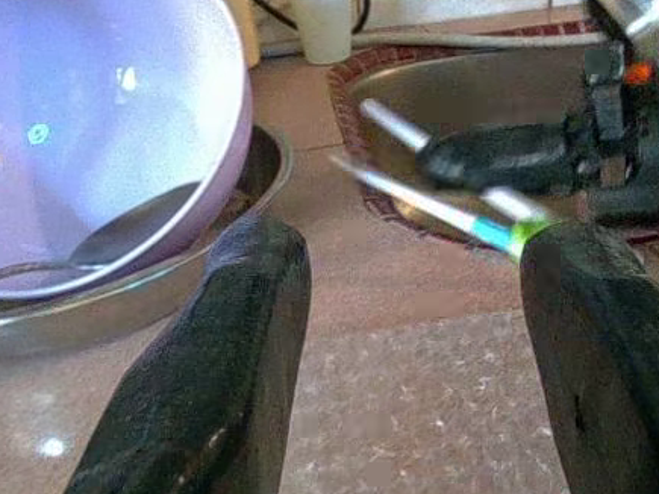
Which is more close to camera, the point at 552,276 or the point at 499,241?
The point at 552,276.
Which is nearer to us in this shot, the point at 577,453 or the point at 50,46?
The point at 577,453.
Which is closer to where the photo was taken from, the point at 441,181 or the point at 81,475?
The point at 81,475.
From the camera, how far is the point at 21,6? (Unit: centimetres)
26.1 cm.
